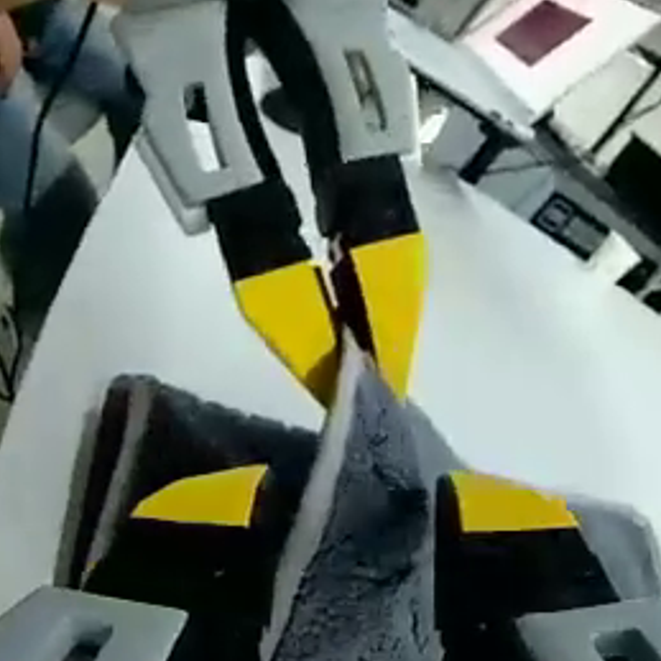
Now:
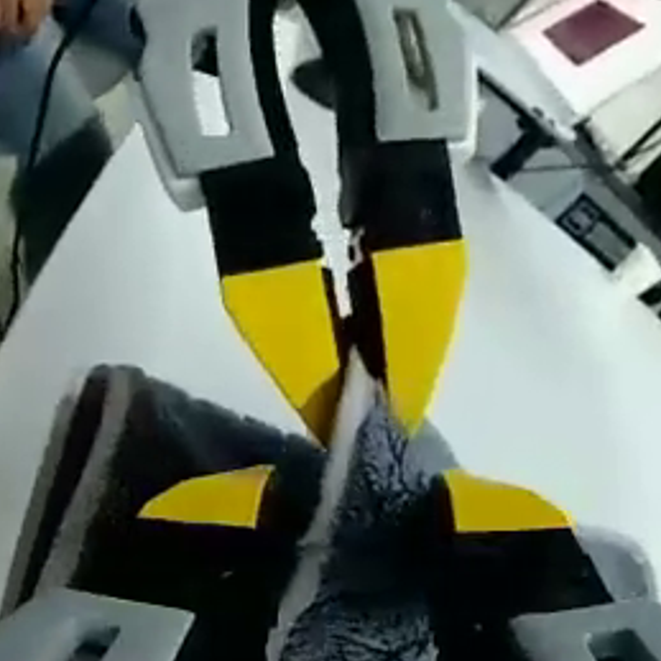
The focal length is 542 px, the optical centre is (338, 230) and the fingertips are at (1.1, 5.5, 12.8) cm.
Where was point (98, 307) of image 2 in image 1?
[110, 328]
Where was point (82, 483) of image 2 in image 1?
[113, 485]
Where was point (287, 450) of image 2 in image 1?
[294, 438]
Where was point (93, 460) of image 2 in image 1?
[121, 462]
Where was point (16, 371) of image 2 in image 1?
[42, 390]
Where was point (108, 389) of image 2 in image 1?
[130, 395]
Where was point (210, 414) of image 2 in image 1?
[220, 414]
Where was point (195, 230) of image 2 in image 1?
[198, 250]
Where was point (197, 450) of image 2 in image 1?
[210, 445]
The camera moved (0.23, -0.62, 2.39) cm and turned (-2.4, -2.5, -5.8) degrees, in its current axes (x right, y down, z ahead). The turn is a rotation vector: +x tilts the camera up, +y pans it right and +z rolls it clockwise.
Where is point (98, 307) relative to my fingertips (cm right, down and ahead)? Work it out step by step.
Same point in image 1: (110, 328)
Lens distortion: noticeable, but triangulation still works here
With the camera's turn undone = (110, 328) rotated by (2.4, 2.5, 5.8) degrees = (131, 282)
Shift in x = 131 - 98 = 33 px
Pixels from centre = 131 - 338 = -207 px
Depth = (focal length · move right - pixels from centre · move ahead) / shift = (542 · 0.23 - (-207) · 2.39) / 33 = (124.66 - (-494.73)) / 33 = 619.39 / 33 = 18.8 cm
Right of the camera ≈ -9.0 cm
Down from the camera ≈ 2.9 cm
From the fingertips = (right, down, depth) - fingertips = (-9.0, 2.9, 18.8) - (1.1, 5.5, 12.8) = (-10.1, -2.6, 6.0) cm
Is that point where the fingertips would close? no
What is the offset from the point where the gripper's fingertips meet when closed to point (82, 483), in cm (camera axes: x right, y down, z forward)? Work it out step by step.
Same point in image 1: (113, 485)
Lens distortion: too large to triangulate
Depth by eye ≈ 13.3 cm
Right of the camera ≈ -7.5 cm
Down from the camera ≈ 7.4 cm
From the fingertips = (right, down, depth) - fingertips = (-7.5, 7.4, 13.3) - (1.1, 5.5, 12.8) = (-8.6, 1.9, 0.5) cm
Is that point where the fingertips would close? no
